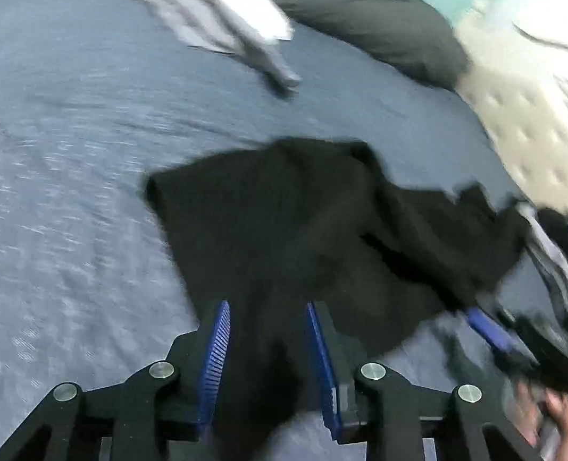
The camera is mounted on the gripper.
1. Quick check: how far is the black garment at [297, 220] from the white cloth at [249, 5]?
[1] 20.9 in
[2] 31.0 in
1
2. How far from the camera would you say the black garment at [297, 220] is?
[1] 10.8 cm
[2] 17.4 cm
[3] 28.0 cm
3
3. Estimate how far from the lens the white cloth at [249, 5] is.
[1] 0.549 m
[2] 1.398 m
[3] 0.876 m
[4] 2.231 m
1
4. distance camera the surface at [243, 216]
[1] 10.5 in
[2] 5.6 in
1
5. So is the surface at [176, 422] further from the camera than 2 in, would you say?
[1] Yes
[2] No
1
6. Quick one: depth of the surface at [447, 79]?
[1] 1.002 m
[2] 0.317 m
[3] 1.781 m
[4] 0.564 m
1
